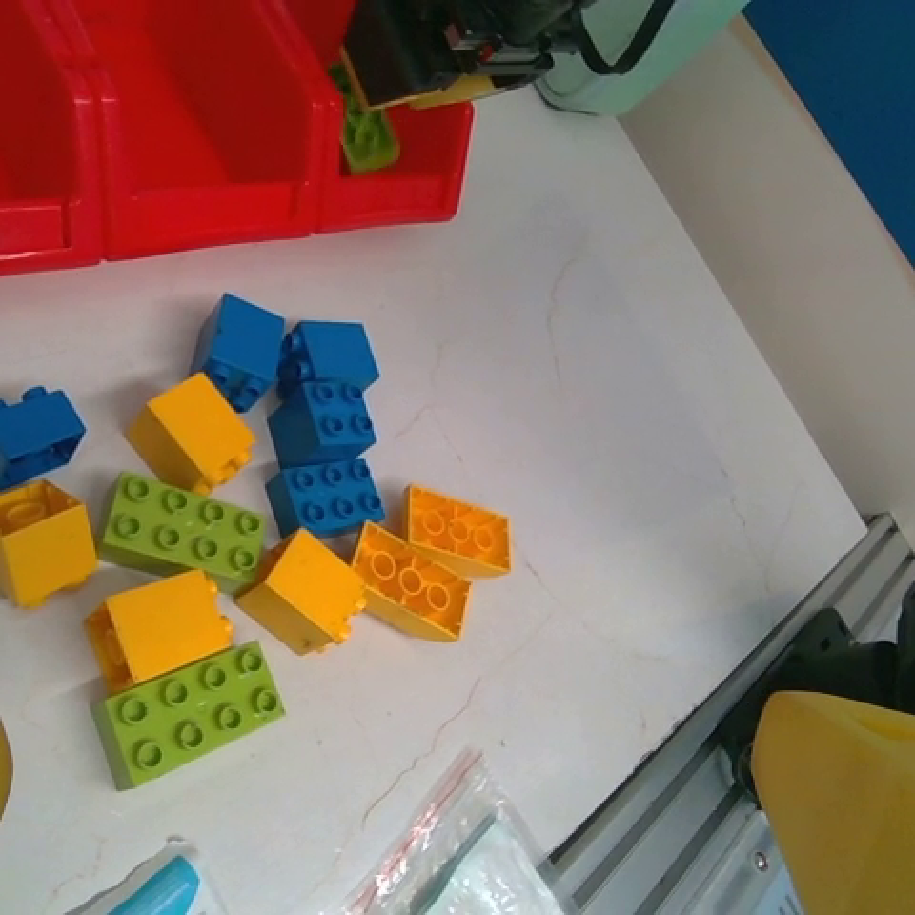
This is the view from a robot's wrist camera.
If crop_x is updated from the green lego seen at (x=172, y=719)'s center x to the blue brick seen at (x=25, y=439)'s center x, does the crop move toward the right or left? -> left
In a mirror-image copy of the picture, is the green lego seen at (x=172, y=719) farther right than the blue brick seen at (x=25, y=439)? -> no
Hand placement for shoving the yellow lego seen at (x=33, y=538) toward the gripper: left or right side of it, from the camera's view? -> left
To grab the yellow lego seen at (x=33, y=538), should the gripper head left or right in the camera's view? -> left
